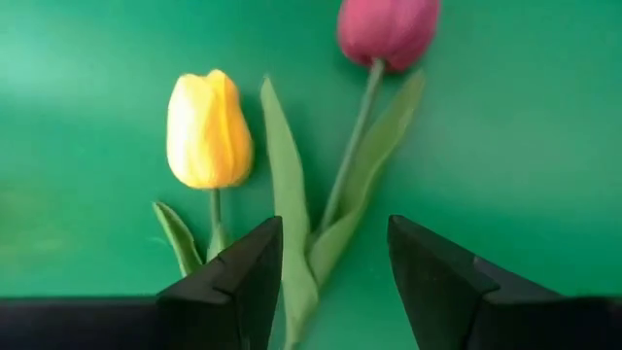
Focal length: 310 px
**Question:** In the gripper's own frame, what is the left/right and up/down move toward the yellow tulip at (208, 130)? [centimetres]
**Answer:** 5.3 cm to the left and 2.6 cm up

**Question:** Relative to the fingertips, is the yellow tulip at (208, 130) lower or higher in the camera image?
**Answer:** higher

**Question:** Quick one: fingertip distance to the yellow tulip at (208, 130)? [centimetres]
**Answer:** roughly 6.7 cm

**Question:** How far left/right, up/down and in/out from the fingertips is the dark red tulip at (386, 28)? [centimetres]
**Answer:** 1.6 cm to the right, 6.4 cm up and 2.5 cm forward

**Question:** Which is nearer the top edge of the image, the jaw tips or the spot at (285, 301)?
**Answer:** the jaw tips

